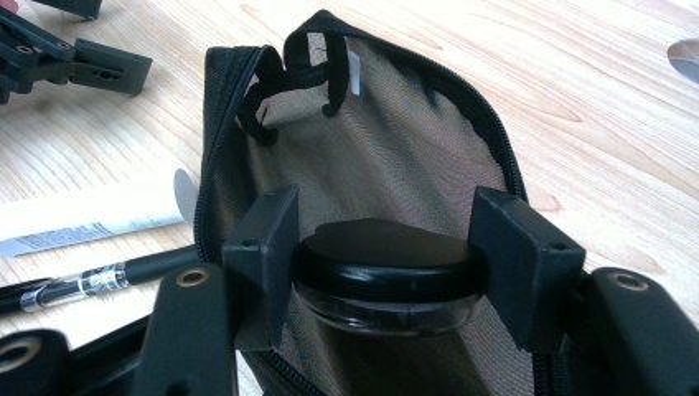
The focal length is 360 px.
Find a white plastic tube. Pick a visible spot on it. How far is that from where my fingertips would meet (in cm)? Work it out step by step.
Where the fingertips would meet: at (377, 218), depth ≈ 11.2 cm
White plastic tube: at (60, 220), depth ≈ 16.0 cm
Ahead = object depth - fingertip depth = 16.0 - 11.2 = 4.8 cm
Right of the fingertips ≈ -13.9 cm
Down from the fingertips ≈ 0.4 cm
Distance = √(ahead² + right² + down²) = √(4.8² + (-13.9)² + 0.4²) = 14.7 cm
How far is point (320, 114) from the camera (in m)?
0.211
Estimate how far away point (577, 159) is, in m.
0.198
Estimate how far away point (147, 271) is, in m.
0.160
